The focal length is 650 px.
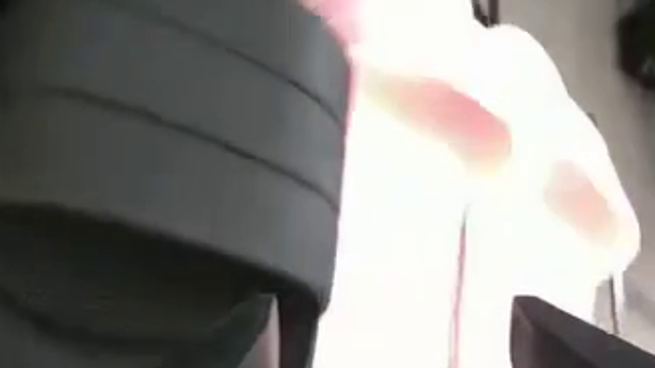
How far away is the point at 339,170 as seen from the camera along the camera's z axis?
175mm

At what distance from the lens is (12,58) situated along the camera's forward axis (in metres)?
0.14

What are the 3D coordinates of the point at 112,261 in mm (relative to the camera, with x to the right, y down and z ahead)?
(-45, 17, 139)

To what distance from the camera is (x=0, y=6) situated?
0.15m

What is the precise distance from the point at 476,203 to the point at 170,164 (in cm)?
16.0

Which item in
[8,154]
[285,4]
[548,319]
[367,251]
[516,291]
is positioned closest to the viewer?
[548,319]

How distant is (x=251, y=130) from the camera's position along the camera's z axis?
0.15 meters

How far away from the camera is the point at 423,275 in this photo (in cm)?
24.1

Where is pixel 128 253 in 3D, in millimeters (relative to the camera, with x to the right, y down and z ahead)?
(-42, 15, 138)

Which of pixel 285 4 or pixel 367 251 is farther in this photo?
pixel 367 251

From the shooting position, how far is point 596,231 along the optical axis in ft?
0.97

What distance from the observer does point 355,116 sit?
23.6 cm

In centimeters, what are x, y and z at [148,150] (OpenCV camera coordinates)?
(-3.8, -0.7, 14.2)

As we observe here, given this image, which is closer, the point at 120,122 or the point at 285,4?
the point at 120,122

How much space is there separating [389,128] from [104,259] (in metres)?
0.13

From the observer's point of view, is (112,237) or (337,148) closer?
(112,237)

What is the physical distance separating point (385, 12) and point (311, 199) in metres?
0.11

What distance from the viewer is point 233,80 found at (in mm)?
154

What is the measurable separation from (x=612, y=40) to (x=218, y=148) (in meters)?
3.49

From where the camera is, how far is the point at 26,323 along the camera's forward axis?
141 millimetres

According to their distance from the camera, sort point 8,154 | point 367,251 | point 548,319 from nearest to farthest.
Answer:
point 548,319
point 8,154
point 367,251

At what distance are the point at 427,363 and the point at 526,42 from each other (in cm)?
21.7

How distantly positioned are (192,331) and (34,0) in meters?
0.08
